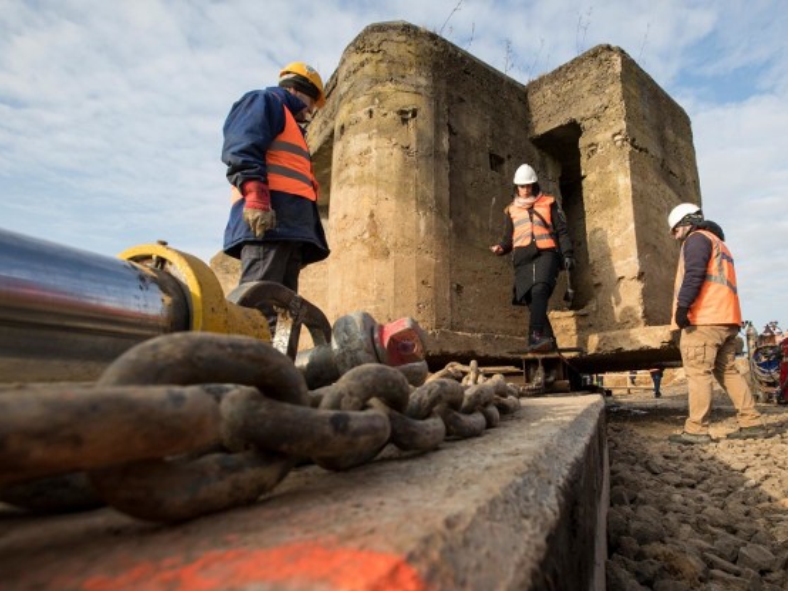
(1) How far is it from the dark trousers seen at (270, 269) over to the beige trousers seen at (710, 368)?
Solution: around 3.28 meters
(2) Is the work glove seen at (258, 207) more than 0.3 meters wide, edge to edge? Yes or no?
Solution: no
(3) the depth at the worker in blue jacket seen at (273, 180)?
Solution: around 3.30 meters
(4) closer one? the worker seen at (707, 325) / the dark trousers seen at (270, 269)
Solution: the dark trousers
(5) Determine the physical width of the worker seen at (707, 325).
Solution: around 0.51 meters
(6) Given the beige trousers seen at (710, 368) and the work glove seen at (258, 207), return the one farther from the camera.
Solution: the beige trousers
